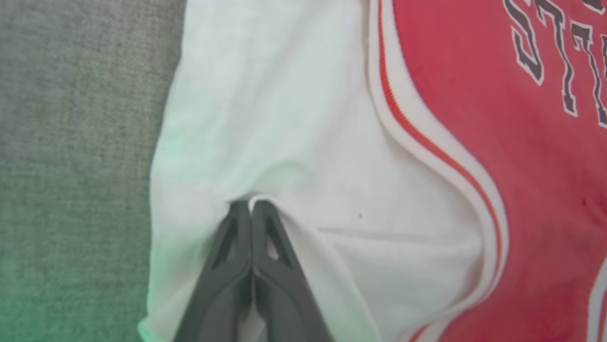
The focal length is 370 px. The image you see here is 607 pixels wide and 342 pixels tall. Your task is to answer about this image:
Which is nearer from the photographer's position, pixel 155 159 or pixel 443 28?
pixel 155 159

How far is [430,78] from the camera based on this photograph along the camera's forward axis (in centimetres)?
13.4

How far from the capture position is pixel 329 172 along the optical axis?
112 millimetres

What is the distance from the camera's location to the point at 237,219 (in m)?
0.088

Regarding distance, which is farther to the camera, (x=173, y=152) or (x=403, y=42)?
(x=403, y=42)

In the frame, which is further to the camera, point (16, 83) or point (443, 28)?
point (443, 28)

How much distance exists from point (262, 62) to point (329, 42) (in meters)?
0.025

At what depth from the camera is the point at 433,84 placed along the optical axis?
13.4cm

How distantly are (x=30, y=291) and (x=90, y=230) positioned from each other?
1.8cm

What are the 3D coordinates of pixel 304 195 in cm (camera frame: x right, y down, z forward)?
(0.0, 0.7, 10.6)

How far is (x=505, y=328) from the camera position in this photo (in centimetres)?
14.4

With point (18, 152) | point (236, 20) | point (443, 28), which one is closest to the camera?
point (18, 152)

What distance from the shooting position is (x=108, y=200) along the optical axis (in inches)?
3.24

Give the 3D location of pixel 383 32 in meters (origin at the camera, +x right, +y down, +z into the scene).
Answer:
(0.027, -0.047, 0.124)

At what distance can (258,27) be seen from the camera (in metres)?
0.104

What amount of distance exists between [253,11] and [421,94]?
0.064m

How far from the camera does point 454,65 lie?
0.143 m

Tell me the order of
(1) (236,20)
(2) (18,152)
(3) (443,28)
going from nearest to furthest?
(2) (18,152) → (1) (236,20) → (3) (443,28)

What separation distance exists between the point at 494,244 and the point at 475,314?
26 mm

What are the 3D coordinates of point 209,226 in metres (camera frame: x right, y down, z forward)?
(-0.024, 0.014, 0.090)

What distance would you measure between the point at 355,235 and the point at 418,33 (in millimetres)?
77

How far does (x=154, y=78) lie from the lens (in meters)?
0.090

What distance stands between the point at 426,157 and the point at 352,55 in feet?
0.135
